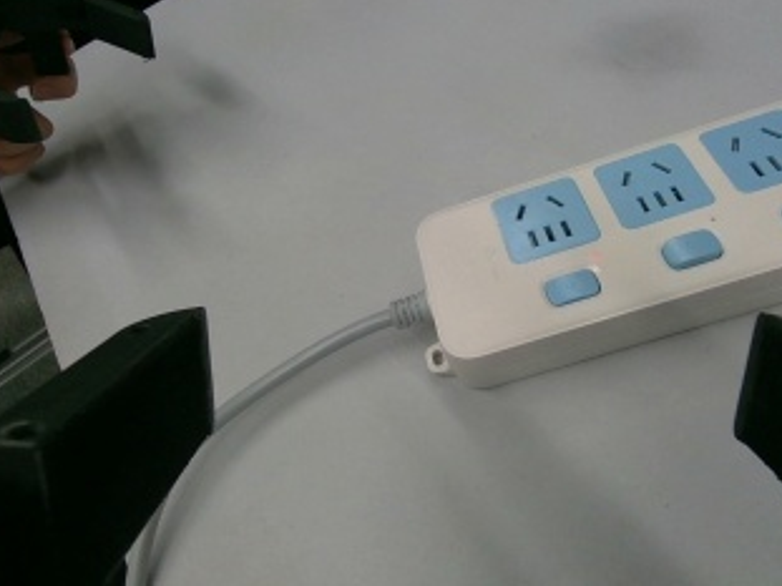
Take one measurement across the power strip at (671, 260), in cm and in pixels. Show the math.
True size: about 7.3 cm
Edges: (638, 149), (691, 327)
Size in the image = sqrt((691 - 638)^2 + (327 - 149)^2) = 186 px
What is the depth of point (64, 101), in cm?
45.4
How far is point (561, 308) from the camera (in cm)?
18.9
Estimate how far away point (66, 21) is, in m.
0.31
